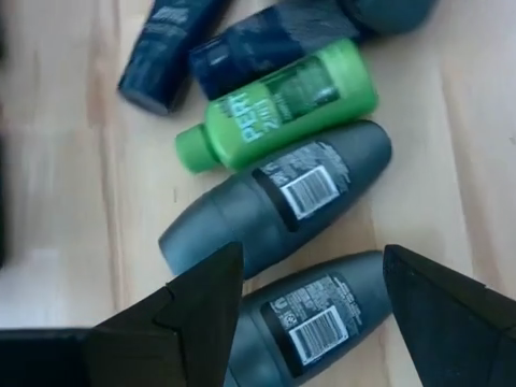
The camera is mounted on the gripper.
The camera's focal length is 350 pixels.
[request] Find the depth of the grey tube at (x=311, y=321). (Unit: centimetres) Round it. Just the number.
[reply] 14
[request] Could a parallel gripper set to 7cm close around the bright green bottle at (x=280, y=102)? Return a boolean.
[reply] true
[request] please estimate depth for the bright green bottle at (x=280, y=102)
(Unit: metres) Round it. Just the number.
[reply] 0.16
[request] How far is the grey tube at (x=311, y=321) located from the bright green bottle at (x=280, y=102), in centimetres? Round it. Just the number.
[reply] 10
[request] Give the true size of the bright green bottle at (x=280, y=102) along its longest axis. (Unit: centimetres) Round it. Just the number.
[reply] 10
